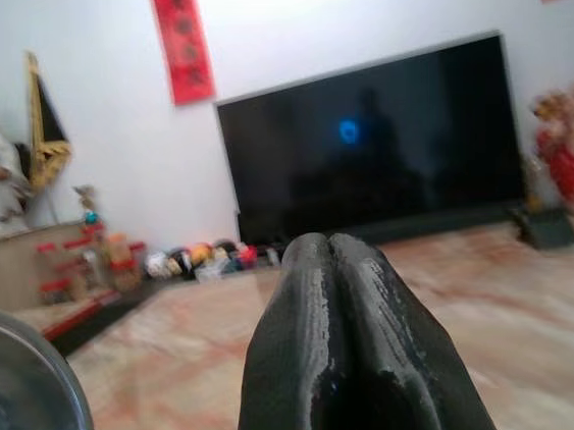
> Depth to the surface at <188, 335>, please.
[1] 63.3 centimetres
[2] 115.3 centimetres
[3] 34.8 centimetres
1
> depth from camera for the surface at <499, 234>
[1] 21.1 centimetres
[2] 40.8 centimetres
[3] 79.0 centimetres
3
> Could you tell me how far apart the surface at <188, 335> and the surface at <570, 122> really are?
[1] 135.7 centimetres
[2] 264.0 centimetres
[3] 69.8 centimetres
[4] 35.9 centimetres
1
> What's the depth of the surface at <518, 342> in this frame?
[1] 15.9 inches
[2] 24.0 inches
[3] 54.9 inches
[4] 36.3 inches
1
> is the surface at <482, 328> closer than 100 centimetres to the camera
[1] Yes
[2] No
1
